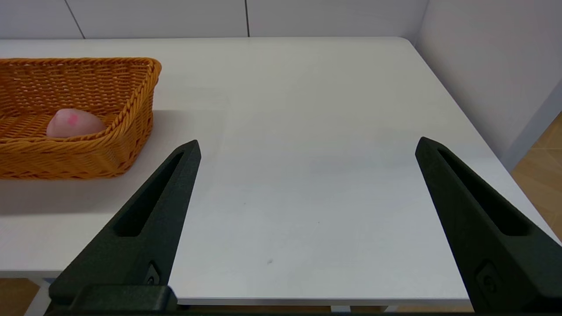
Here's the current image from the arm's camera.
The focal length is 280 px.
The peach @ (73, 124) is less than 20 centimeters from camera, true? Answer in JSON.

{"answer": false}

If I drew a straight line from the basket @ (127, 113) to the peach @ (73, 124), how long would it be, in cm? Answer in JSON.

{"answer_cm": 9.0}

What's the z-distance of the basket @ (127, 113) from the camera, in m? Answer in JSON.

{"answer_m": 0.317}

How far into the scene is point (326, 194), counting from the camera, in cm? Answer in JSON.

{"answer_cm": 32.6}

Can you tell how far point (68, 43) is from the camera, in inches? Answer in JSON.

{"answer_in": 26.2}

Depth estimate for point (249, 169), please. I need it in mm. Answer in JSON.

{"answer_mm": 356}

